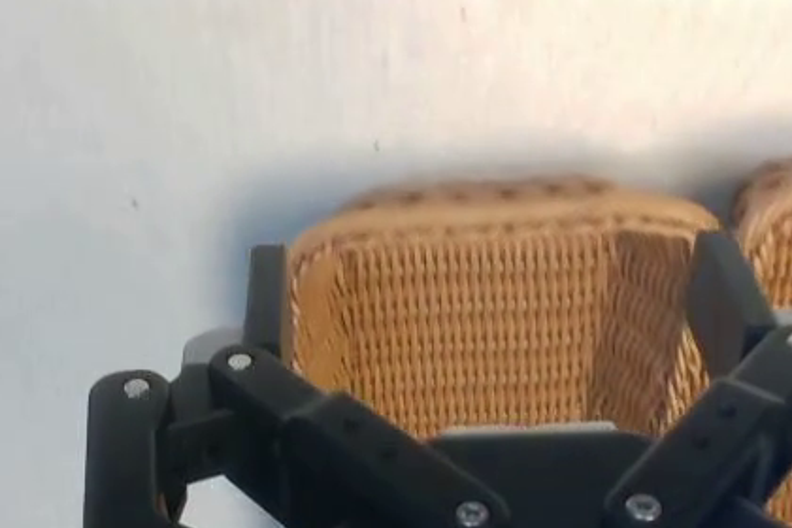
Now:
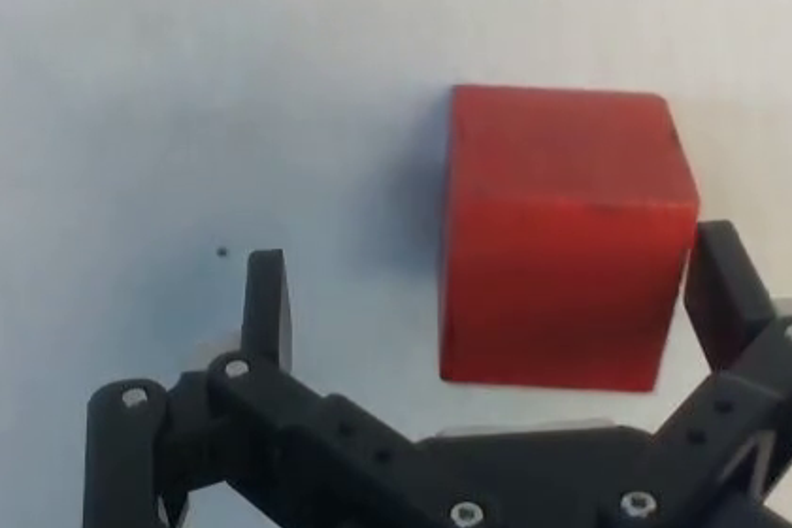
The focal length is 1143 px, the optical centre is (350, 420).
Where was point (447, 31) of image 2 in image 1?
out of view
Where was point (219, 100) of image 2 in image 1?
out of view
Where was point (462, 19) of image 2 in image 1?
out of view
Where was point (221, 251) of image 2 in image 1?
out of view
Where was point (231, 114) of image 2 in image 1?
out of view
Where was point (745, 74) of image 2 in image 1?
out of view
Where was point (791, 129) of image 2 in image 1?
out of view
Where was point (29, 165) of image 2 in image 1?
out of view
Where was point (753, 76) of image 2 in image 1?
out of view
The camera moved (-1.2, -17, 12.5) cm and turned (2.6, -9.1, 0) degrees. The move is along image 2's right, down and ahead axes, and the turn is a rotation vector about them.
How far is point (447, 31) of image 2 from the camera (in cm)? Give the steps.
Same point in image 1: out of view, so can't triangulate
Depth ≈ 25.5 cm
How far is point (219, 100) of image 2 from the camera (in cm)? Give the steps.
Same point in image 1: out of view, so can't triangulate
Depth ≈ 26.9 cm
